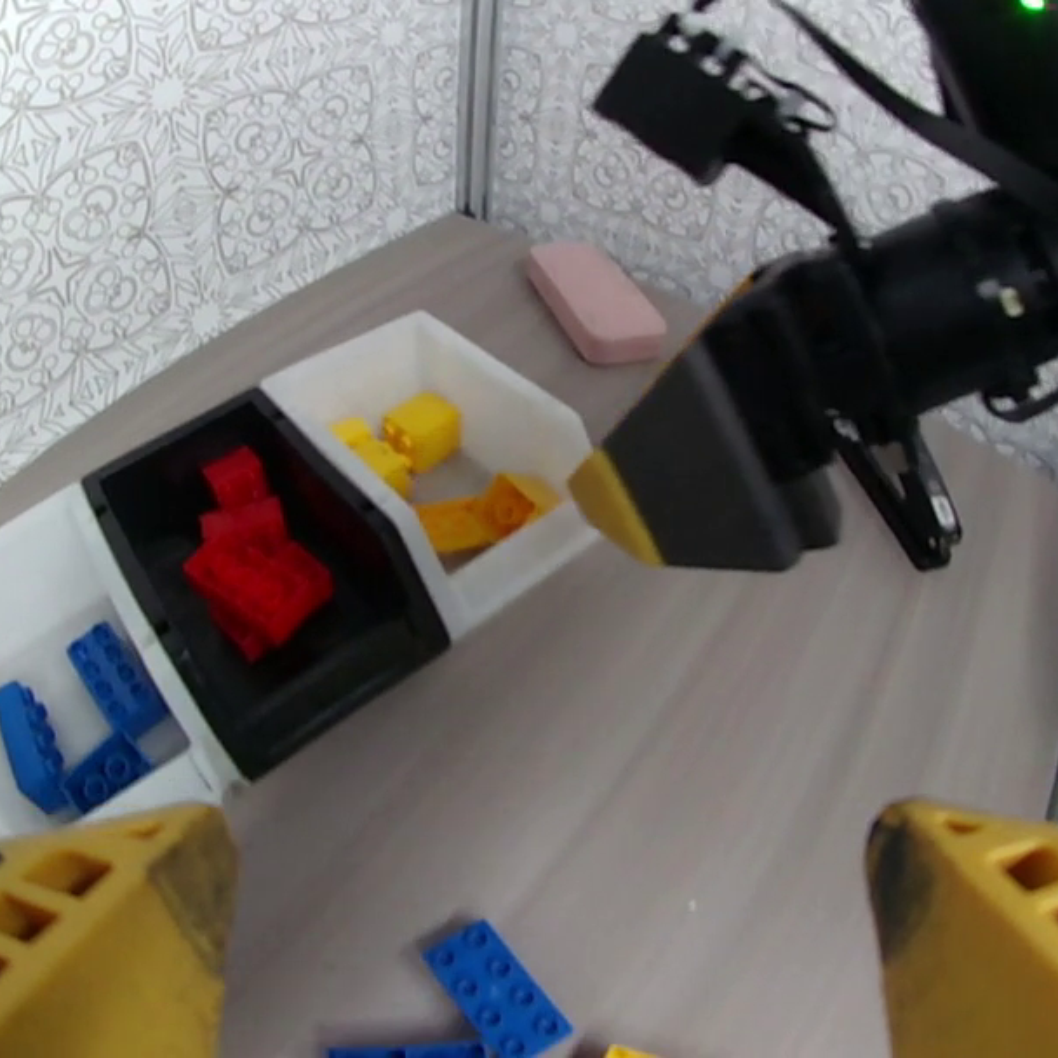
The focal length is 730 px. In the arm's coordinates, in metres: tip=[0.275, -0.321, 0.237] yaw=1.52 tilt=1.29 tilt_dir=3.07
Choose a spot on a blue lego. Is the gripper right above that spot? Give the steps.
Blue lego: at (510, 1011)
Going straight down, the gripper lands at: (507, 1009)
Error right in the image ≈ 0.001 m
Error up in the image ≈ -0.001 m
Image right, in the arm's axes = (cos(yaw), sin(yaw)) = (cos(1.52), sin(1.52)) = (0.051, 0.999)
Image up, in the arm's axes = (-sin(yaw), cos(yaw)) = (-0.999, 0.051)
Move = error right × image right + error up × image up = 0.001 × (0.051, 0.999) + (-0.001) × (-0.999, 0.051) = (0.001, 0.001) m
Target = tip + move = (0.275, -0.321) + (0.001, 0.001) = (0.276, -0.320) m
Distance to move = √(0.001² + 0.001²) = 0.001 m
Lined up (within 0.02 m)? 0.001 < 0.02, so yes
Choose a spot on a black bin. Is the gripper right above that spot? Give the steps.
Black bin: at (380, 630)
Going straight down, the gripper lands at: (507, 1009)
Error right in the image ≈ -0.062 m
Error up in the image ≈ 0.165 m
Image right, in the arm's axes = (cos(yaw), sin(yaw)) = (cos(1.52), sin(1.52)) = (0.051, 0.999)
Image up, in the arm's axes = (-sin(yaw), cos(yaw)) = (-0.999, 0.051)
Move = error right × image right + error up × image up = -0.062 × (0.051, 0.999) + 0.165 × (-0.999, 0.051) = (-0.168, -0.054) m
Target = tip + move = (0.275, -0.321) + (-0.168, -0.054) = (0.107, -0.375) m
Distance to move = √((-0.168)² + (-0.054)²) = 0.176 m
Lined up (within 0.02 m)? 0.176 ≥ 0.02, so no
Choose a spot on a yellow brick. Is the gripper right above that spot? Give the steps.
Yellow brick: at (423, 427)
Going straight down, the gripper lands at: (507, 1009)
Error right in the image ≈ -0.058 m
Error up in the image ≈ 0.321 m
Image right, in the arm's axes = (cos(yaw), sin(yaw)) = (cos(1.52), sin(1.52)) = (0.051, 0.999)
Image up, in the arm's axes = (-sin(yaw), cos(yaw)) = (-0.999, 0.051)
Move = error right × image right + error up × image up = -0.058 × (0.051, 0.999) + 0.321 × (-0.999, 0.051) = (-0.324, -0.042) m
Target = tip + move = (0.275, -0.321) + (-0.324, -0.042) = (-0.049, -0.363) m
Distance to move = √((-0.324)² + (-0.042)²) = 0.327 m
Lined up (within 0.02 m)? 0.327 ≥ 0.02, so no
